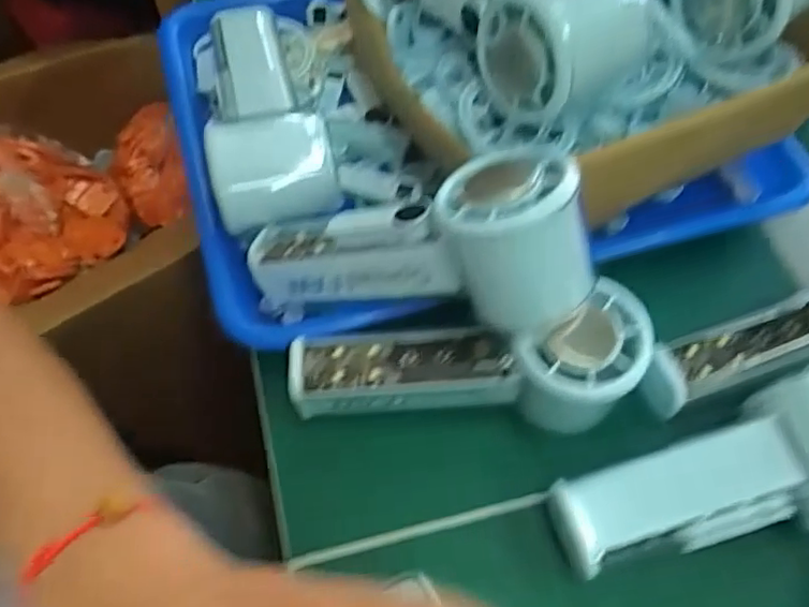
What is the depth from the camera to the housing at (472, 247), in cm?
28.9
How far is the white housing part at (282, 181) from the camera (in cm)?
32.5
